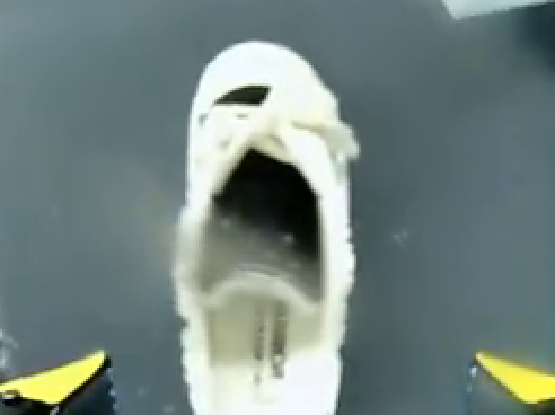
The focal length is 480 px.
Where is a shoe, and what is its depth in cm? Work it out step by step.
Position in the image: (260, 251)
Opposite edges: (175, 251), (352, 272)
Span in the image = √((352 − 175)² + (272 − 251)²) = 178 px
Actual span ≈ 8.3 cm
Depth = focal length × actual span ÷ span in the image = 480 × 8.3 ÷ 178 = 22.4 cm
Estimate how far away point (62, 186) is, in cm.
30.8
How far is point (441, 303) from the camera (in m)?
0.303
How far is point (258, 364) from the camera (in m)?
0.261
